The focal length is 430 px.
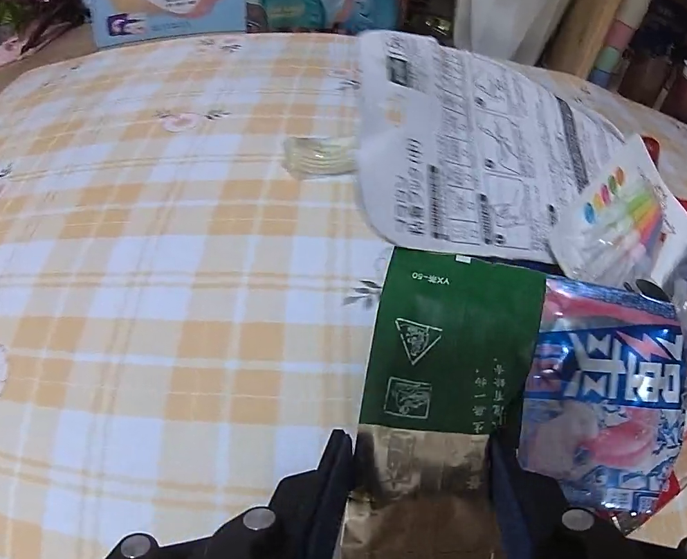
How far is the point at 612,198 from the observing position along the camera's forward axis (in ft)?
0.534

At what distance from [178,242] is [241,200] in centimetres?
4.6

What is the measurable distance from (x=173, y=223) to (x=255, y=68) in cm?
22.0

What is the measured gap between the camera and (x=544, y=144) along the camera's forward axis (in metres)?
0.170

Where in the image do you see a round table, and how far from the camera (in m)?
(107, 258), 0.215 m

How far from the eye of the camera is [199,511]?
138 mm

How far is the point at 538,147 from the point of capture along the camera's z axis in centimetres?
16.8

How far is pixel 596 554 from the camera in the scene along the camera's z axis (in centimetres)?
5.2

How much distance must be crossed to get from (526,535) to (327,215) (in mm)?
201

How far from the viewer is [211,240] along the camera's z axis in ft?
0.739

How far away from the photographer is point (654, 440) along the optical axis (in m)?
0.128

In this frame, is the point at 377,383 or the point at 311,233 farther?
the point at 311,233

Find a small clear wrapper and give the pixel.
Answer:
(318, 153)

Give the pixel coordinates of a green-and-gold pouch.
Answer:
[447,354]

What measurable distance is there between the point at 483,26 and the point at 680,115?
369mm

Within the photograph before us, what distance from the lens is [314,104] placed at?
327 millimetres

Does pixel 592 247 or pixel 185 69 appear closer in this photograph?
pixel 592 247

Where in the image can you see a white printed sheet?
(474, 145)

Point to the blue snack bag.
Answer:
(606, 403)

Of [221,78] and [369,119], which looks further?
[221,78]

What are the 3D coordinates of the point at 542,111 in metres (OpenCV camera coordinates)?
(0.090, -0.082, 0.175)

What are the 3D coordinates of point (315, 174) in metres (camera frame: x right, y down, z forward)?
(-0.019, -0.066, 0.264)
